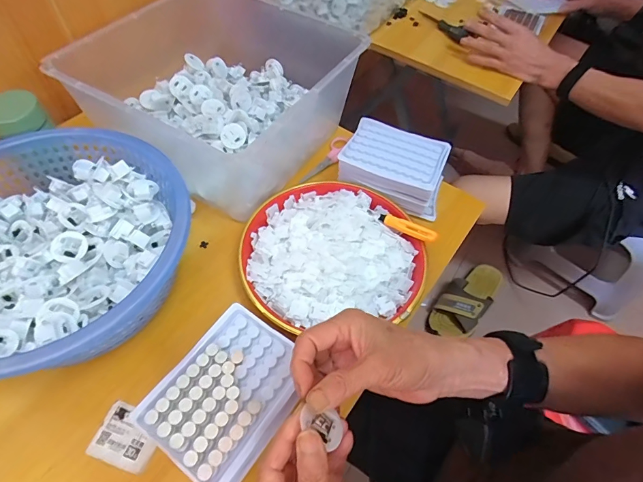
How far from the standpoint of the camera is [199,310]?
0.469 m

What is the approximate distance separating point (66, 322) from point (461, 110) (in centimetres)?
137.5

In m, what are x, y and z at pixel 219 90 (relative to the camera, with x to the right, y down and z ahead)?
(-0.151, -0.222, 0.566)

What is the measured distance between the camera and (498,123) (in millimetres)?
1392

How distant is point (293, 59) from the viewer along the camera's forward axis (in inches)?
23.92

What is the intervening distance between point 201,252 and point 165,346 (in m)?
0.118

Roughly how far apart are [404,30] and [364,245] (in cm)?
56.6

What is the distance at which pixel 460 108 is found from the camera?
136.8 cm

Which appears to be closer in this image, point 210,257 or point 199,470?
point 199,470

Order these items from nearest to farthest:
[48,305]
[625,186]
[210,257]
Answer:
[48,305]
[210,257]
[625,186]

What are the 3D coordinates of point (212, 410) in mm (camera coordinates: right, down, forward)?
(-90, 140, 316)

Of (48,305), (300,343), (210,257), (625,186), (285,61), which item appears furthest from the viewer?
(625,186)

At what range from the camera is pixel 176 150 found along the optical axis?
466 millimetres

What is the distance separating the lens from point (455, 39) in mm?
765

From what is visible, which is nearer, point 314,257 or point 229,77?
point 314,257

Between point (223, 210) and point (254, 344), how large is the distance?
21.5cm

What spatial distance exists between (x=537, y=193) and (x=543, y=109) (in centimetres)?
35.8

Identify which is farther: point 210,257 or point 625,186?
point 625,186

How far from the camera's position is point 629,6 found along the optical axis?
0.839 meters

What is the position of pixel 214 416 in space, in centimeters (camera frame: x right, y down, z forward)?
(-8.8, 14.5, 31.5)

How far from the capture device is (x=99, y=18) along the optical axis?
61.8 centimetres

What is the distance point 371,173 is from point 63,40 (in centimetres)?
50.2

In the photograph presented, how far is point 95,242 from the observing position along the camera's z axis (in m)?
0.404
